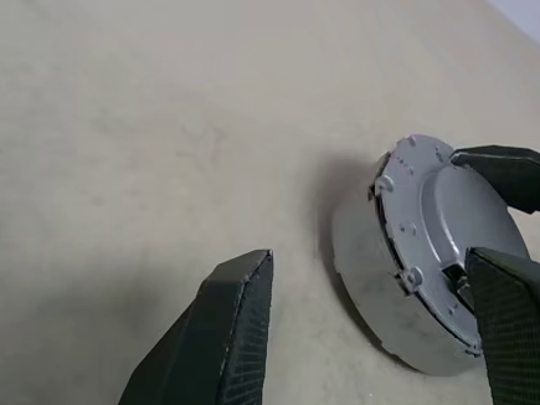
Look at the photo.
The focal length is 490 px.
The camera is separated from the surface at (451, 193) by 16.9 cm.
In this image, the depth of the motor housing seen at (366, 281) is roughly 15.3 cm.
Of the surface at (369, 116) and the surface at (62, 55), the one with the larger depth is the surface at (369, 116).
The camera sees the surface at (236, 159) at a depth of 17.6 cm.
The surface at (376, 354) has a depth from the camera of 16.3 cm.
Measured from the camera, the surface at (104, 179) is 13.8 cm away.
